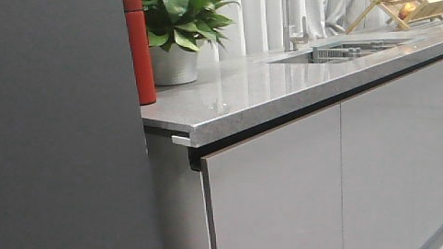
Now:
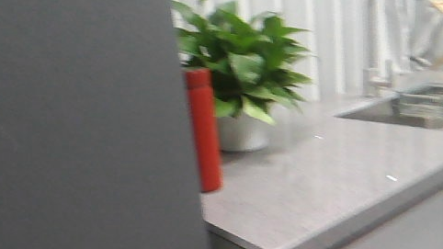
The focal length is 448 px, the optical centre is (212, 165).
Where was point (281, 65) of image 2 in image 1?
[207, 5]
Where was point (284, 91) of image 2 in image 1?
[210, 29]
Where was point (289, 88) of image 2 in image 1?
[216, 30]
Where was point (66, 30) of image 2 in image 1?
out of view
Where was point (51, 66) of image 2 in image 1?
out of view
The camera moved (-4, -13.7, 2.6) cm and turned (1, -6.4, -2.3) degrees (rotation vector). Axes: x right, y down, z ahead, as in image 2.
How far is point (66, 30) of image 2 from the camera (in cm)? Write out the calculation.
Same point in image 1: out of view, so can't triangulate
Depth ≈ 40.9 cm
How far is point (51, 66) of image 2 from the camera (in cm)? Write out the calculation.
Same point in image 1: out of view, so can't triangulate
Depth ≈ 40.5 cm
